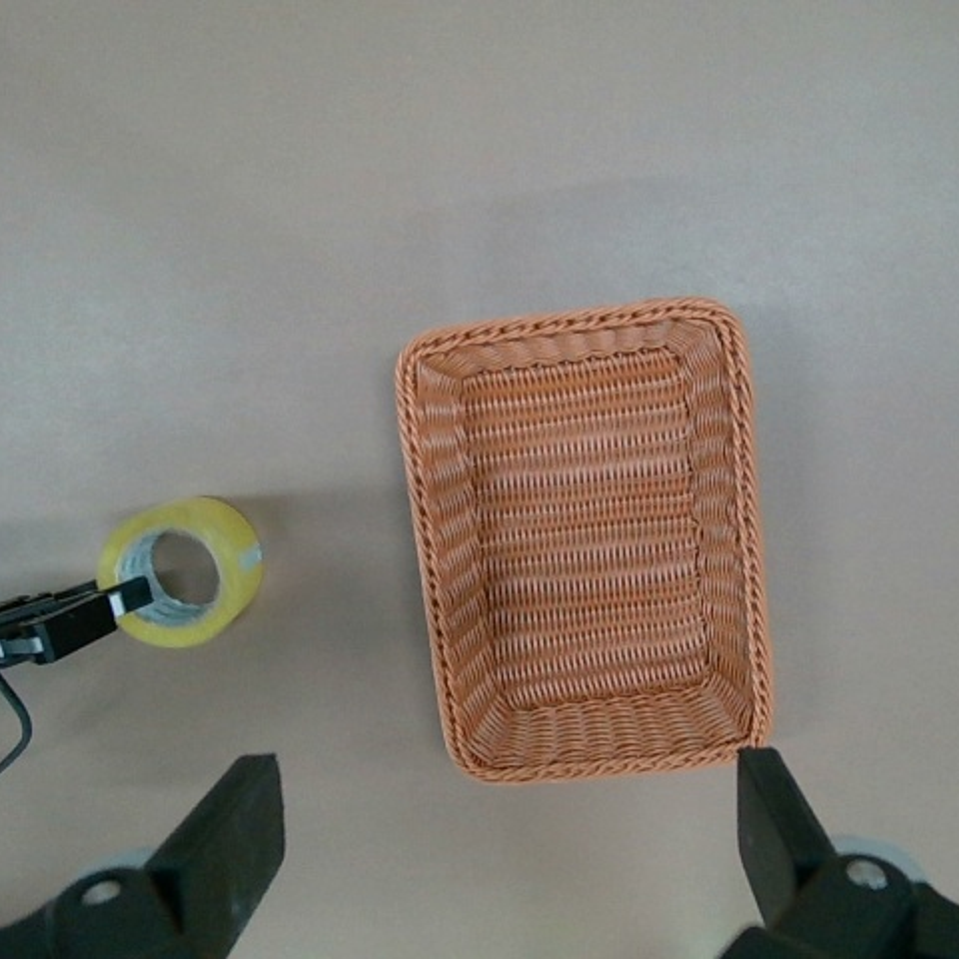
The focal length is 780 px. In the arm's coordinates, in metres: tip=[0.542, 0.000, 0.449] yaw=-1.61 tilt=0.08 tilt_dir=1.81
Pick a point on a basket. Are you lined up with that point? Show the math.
Basket: pixel (426, 542)
Going straight down, the gripper lands at: (586, 481)
Offset right in the picture ≈ -0.113 m
Offset up in the picture ≈ -0.035 m
Picture right, in the arm's axes = (cos(yaw), sin(yaw)) = (cos(-1.61), sin(-1.61)) = (-0.039, -0.999)
Picture up, in the arm's axes = (-sin(yaw), cos(yaw)) = (0.999, -0.039)
Move = offset right × picture right + offset up × picture up = -0.113 × (-0.039, -0.999) + (-0.035) × (0.999, -0.039) = (-0.031, 0.114) m
Target = tip + move = (0.542, 0.000) + (-0.031, 0.114) = (0.511, 0.114) m
Length of the move = √((-0.031)² + 0.114²) = 0.118 m
Lined up (within 0.02 m)? 0.118 ≥ 0.02, so no
